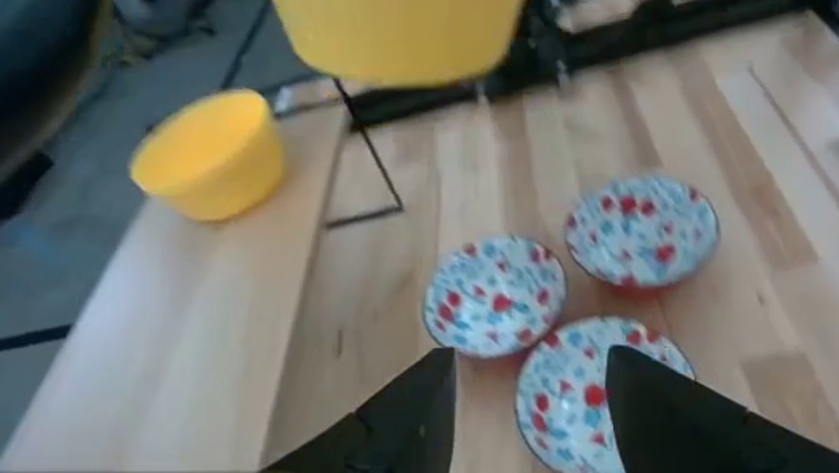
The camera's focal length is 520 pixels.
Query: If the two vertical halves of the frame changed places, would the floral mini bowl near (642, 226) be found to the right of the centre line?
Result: No
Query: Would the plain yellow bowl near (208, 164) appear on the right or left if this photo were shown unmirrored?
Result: Left
